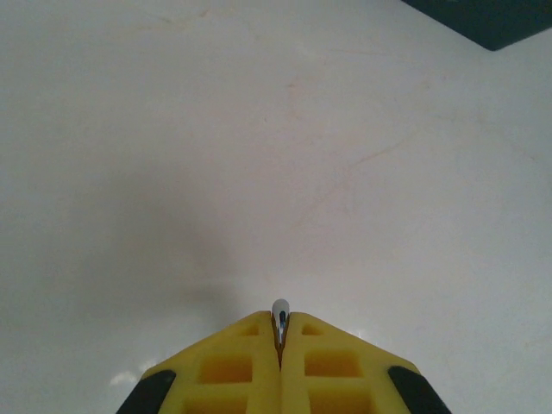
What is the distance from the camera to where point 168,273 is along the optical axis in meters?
0.127

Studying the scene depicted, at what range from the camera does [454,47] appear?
0.167 metres

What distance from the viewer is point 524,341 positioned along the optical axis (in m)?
0.194

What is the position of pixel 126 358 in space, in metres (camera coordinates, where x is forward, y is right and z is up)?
(0.123, -0.055, -0.056)

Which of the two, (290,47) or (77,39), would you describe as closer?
(77,39)

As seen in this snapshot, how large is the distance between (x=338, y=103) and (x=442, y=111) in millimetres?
59

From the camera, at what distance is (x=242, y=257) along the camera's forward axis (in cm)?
13.6

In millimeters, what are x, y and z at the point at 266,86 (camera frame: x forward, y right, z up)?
(136, -4, 48)

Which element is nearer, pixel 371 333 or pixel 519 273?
pixel 371 333

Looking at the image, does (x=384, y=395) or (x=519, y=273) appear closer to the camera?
(x=384, y=395)

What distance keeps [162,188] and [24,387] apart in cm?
8.1

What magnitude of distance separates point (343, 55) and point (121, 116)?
95mm

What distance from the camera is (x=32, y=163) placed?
0.110 metres

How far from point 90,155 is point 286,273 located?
8.6 centimetres

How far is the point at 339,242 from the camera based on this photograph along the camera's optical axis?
150mm

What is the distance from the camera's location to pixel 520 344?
19.3cm

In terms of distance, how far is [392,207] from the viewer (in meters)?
0.159
